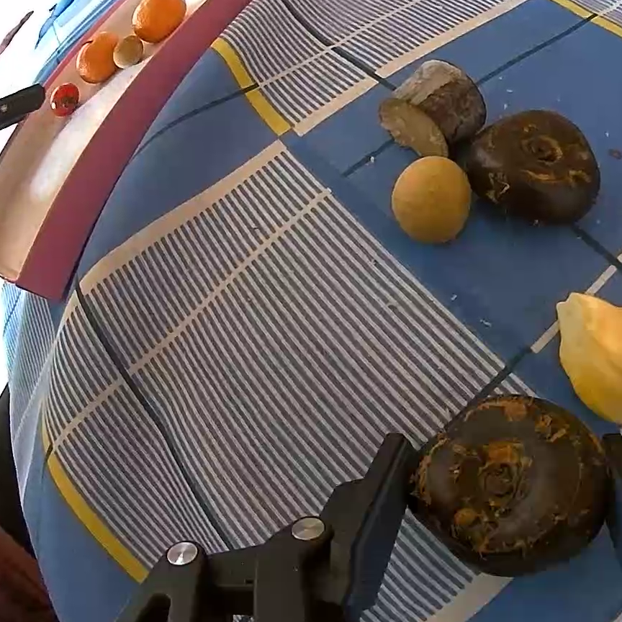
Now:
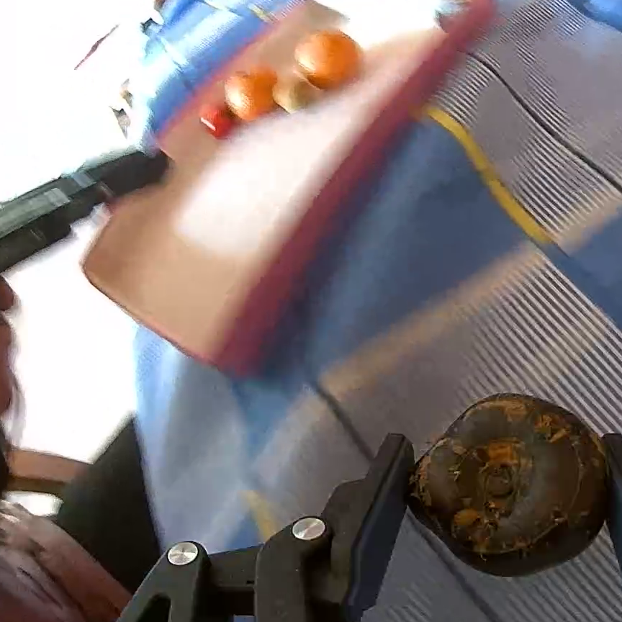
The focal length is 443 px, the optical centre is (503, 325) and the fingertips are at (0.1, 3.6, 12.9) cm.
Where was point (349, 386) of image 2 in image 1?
[98, 284]
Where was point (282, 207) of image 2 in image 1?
[84, 148]
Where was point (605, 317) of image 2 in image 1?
[328, 192]
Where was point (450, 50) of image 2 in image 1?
out of view
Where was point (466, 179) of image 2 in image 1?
[227, 94]
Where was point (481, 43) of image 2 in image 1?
out of view
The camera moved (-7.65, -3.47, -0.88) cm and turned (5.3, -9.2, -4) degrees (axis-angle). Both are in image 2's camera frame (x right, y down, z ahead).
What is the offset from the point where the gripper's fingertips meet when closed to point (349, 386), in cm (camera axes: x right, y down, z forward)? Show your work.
In image 1: (98, 284)
Lens distortion: too large to triangulate
Estimated depth: about 16.4 cm
Right of the camera: about -6.0 cm
Down from the camera: about 2.4 cm
From the fingertips = (right, down, depth) - fingertips = (-6.0, 2.4, 16.4) - (0.1, 3.6, 12.9) = (-6.1, -1.2, 3.5) cm
Would closing now pinch that exact spot? no
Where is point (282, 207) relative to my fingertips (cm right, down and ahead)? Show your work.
In image 1: (84, 148)
Lens distortion: too large to triangulate
Estimated depth: about 20.8 cm
Right of the camera: about -11.7 cm
Down from the camera: about -6.3 cm
From the fingertips = (right, down, depth) - fingertips = (-11.7, -6.3, 20.8) - (0.1, 3.6, 12.9) = (-11.8, -9.9, 7.9) cm
Would closing now pinch that exact spot? no
